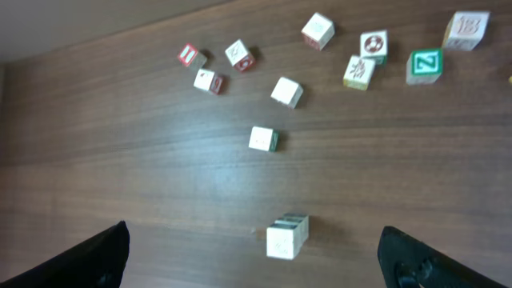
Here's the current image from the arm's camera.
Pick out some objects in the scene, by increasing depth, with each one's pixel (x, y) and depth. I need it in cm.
- white toy block: [283, 240]; 27.4 cm
- white toy block: [465, 30]; 28.5 cm
- white toy block: [422, 66]; 29.6 cm
- white toy block: [374, 46]; 31.9 cm
- white toy block: [359, 72]; 32.2 cm
- white toy block: [319, 29]; 34.7 cm
- white toy block: [286, 91]; 35.4 cm
- white toy block: [264, 139]; 35.7 cm
- white toy block: [239, 57]; 38.7 cm
- white toy block: [206, 80]; 40.4 cm
- white toy block: [190, 57]; 42.2 cm

